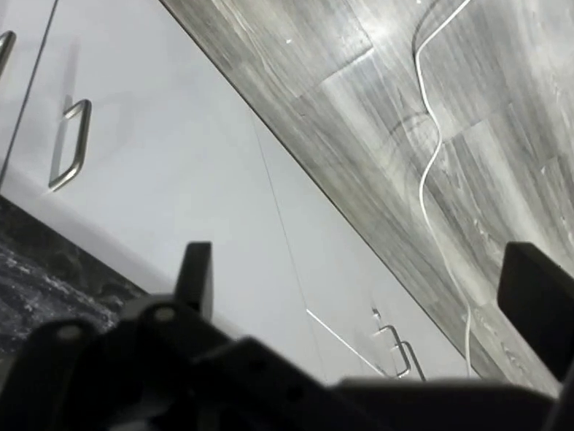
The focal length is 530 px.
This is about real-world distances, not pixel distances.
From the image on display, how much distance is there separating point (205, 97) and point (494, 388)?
32.83 inches

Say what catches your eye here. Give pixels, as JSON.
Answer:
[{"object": "floor cable", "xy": [422, 192]}]

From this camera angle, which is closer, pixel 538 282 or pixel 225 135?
pixel 538 282

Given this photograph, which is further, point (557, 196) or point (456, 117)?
point (557, 196)

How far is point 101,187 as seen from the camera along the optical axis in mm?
452

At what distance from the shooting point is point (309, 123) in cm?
132.5

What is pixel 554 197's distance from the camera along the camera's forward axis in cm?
170.9

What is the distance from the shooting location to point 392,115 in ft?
4.477

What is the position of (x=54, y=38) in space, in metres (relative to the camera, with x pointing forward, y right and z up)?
(0.523, -0.235, 0.179)

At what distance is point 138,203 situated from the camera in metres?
0.495

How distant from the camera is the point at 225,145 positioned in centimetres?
83.8

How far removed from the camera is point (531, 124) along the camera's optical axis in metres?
1.480

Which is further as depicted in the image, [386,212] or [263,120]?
[386,212]

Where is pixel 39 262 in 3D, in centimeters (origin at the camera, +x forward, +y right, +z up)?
(32.2, -15.3, -2.9)

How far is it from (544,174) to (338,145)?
67.1 cm

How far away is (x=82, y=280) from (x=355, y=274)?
2.862 feet

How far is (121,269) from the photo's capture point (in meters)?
0.413

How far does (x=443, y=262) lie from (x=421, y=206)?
1.008ft
